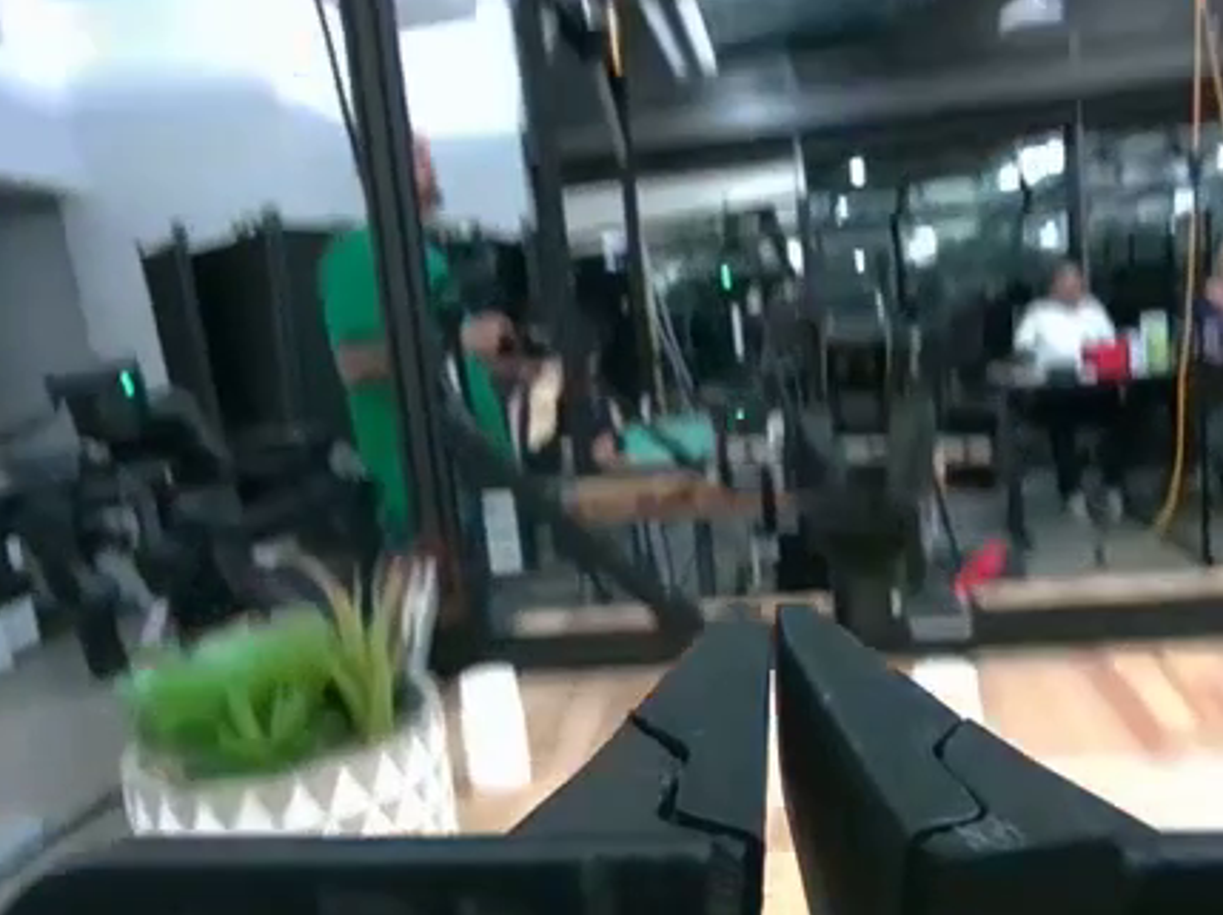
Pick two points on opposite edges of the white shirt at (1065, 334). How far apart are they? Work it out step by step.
Real span: about 43.1 cm
Endpoints: (1015, 337), (1112, 332)
Span in pixels = sqrt((1112 - 1015)^2 + (337 - 332)^2) = 97 px
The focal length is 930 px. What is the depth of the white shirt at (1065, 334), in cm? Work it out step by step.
Depth = focal length * real span / span in pixels = 930 * 43.1 / 97 = 413.2 cm
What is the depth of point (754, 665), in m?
0.086
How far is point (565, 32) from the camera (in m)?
2.443
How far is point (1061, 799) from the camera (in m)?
0.062
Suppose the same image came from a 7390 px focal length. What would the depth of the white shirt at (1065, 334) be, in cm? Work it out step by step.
Depth = focal length * real span / span in pixels = 7390 * 43.1 / 97 = 3283.6 cm
